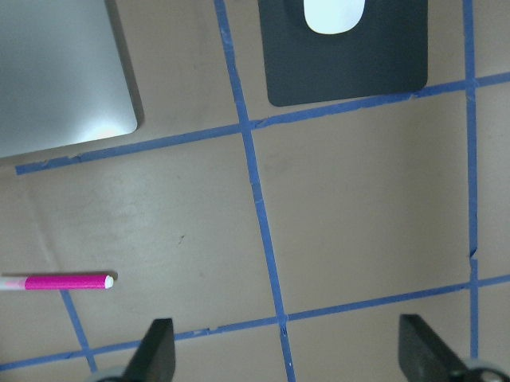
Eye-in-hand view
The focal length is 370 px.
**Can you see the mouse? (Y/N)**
Y.

